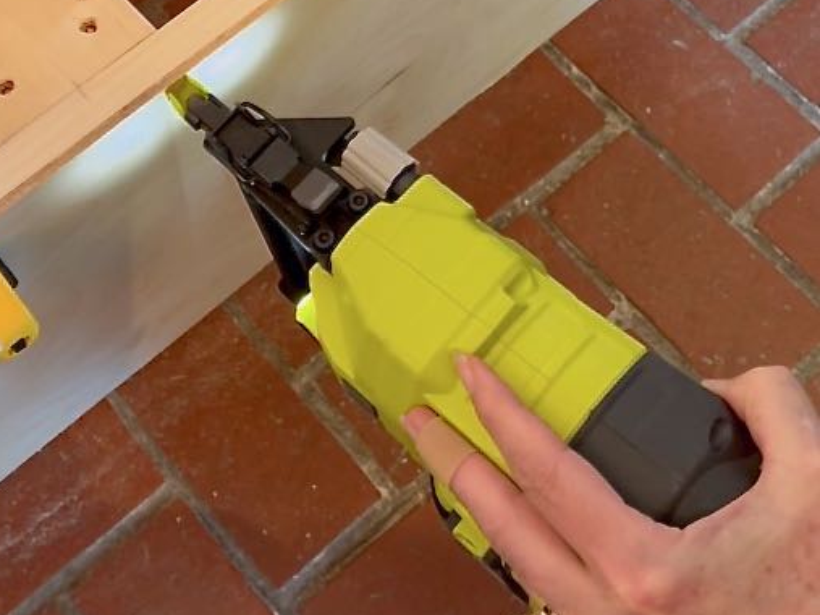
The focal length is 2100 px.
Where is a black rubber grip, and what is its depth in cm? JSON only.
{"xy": [670, 445], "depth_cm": 79.6}
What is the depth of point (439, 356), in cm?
82.0
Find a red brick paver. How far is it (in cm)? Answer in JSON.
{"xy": [12, 539], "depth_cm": 108.7}
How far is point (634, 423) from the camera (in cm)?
79.7
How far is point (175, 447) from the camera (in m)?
1.104
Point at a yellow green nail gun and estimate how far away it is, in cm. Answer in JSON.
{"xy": [474, 303], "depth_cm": 82.0}
